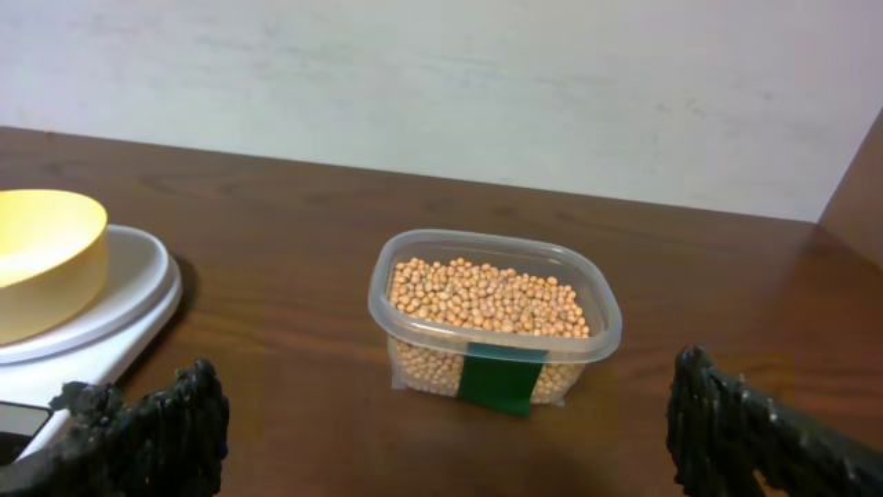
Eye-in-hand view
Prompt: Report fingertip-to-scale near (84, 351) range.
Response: 27.0 cm

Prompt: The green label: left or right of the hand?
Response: Right

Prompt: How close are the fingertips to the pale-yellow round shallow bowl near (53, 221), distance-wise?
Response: 33.5 cm

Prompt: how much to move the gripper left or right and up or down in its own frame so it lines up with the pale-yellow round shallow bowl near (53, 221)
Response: Left: 26.1 cm, down: 3.8 cm

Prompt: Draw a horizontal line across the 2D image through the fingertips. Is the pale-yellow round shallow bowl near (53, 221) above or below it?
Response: Above

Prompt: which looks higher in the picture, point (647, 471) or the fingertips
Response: The fingertips

